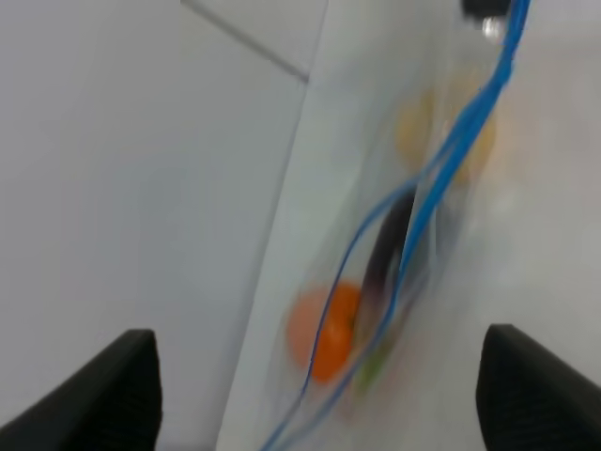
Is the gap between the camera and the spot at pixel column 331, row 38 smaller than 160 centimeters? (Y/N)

Y

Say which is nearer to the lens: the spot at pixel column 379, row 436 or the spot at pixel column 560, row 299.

It's the spot at pixel column 560, row 299.

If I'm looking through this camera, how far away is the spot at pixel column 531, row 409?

Estimated at 9.8 centimeters.

